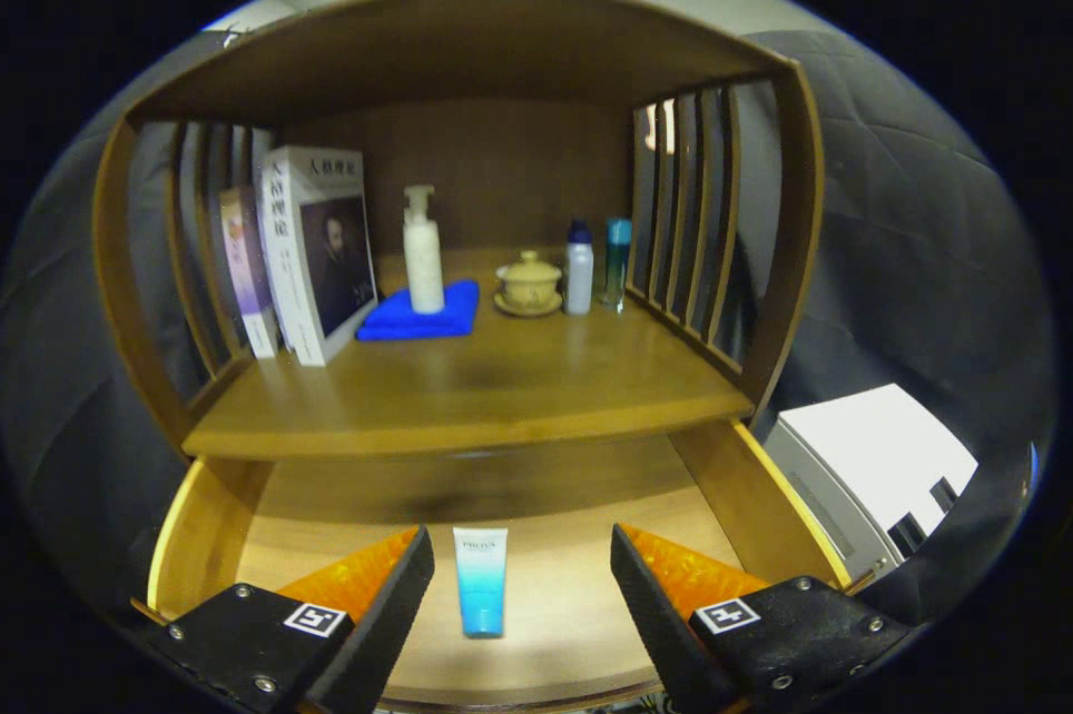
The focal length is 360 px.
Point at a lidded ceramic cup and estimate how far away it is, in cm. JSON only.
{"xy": [529, 284], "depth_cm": 41.3}
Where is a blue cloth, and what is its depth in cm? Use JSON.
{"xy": [421, 313], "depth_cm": 42.3}
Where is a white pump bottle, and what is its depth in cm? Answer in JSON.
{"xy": [421, 251], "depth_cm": 39.4}
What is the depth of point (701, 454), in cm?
32.8
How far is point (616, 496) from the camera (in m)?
0.329
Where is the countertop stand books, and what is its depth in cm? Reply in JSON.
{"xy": [313, 254], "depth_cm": 30.3}
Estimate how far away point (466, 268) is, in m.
0.519
